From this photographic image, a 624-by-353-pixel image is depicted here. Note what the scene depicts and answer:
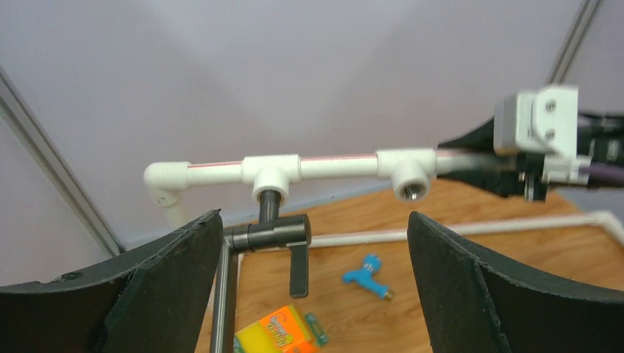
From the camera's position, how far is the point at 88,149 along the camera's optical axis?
2.025 ft

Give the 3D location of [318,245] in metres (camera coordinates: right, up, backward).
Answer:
(0.003, -0.155, -0.744)

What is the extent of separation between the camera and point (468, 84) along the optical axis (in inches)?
31.38

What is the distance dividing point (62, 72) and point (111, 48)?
0.09 metres

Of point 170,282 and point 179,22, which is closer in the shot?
point 170,282

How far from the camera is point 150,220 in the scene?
76.6cm

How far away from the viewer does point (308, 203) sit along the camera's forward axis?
86.3 centimetres

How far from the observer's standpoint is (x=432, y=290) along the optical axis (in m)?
0.12

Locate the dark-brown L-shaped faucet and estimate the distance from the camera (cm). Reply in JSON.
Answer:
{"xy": [268, 234], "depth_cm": 27.1}

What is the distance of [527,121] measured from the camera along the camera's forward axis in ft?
0.68

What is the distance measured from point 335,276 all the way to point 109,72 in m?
0.58

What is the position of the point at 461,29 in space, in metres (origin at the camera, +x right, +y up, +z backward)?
(0.317, 0.332, -0.698)

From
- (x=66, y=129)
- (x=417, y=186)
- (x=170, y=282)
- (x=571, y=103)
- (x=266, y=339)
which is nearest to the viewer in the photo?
(x=170, y=282)

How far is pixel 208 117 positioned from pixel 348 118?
31.5 cm

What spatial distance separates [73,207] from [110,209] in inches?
2.80

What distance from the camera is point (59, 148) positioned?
1.964ft

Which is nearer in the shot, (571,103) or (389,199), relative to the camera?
(571,103)

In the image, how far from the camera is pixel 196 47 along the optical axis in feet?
1.86
